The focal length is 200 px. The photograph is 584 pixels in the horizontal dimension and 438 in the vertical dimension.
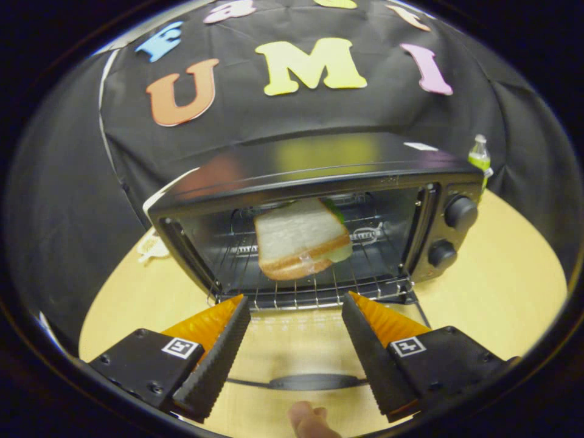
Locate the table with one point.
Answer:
(511, 274)

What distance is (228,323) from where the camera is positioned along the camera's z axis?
99 millimetres

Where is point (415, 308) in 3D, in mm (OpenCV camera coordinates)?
(153, 127, 183)

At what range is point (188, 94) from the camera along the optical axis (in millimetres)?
459

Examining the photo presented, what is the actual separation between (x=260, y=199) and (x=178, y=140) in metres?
0.631

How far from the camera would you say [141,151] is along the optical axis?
1.741 ft

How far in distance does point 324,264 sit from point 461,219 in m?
0.140

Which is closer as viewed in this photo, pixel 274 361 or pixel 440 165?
pixel 440 165

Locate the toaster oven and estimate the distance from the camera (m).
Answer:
[316,176], 0.122 m

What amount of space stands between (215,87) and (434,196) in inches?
27.07

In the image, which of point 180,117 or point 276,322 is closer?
point 276,322

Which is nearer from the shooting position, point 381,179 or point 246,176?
point 381,179

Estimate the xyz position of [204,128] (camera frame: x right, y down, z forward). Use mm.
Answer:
(-290, -342, 528)

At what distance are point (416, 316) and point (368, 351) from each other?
16.0 centimetres

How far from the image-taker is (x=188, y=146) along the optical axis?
0.554m

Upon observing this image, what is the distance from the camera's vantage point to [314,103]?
50.1cm

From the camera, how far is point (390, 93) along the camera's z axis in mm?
450

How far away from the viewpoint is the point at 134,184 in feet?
1.940

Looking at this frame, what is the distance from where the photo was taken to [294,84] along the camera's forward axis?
1.534 ft
